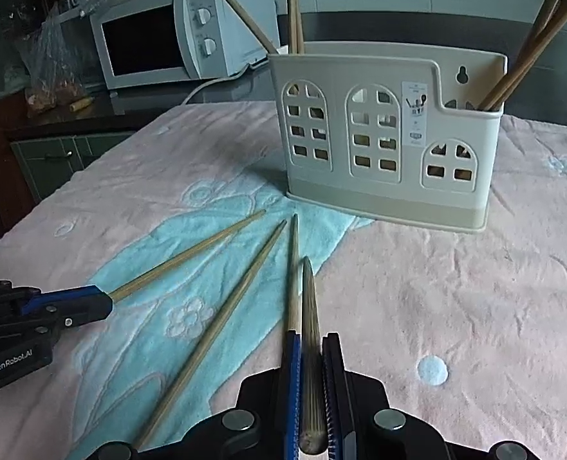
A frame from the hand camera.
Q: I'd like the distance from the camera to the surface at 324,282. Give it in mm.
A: 291 mm
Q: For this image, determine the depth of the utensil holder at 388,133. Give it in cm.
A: 29.5 cm
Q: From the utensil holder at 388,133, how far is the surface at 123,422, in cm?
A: 28.0 cm
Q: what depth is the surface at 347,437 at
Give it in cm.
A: 7.1 cm
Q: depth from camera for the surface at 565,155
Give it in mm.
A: 403 mm
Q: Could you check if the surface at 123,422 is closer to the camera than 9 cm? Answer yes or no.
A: no
